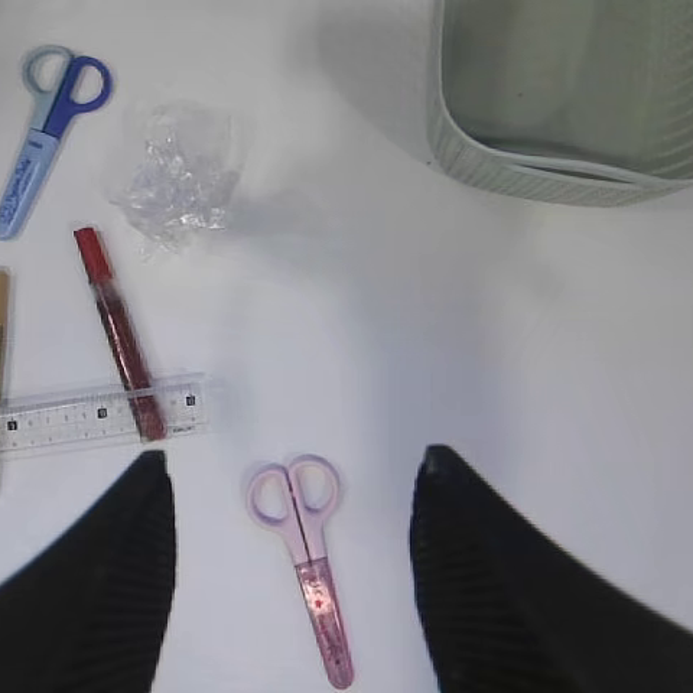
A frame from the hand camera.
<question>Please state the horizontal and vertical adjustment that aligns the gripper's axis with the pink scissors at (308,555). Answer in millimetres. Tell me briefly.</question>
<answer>Go 14 mm to the right and 208 mm down.</answer>
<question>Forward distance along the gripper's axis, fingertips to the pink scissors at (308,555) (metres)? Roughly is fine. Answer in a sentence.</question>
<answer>The approach-axis offset between the TCP and the pink scissors at (308,555) is 0.20 m.</answer>
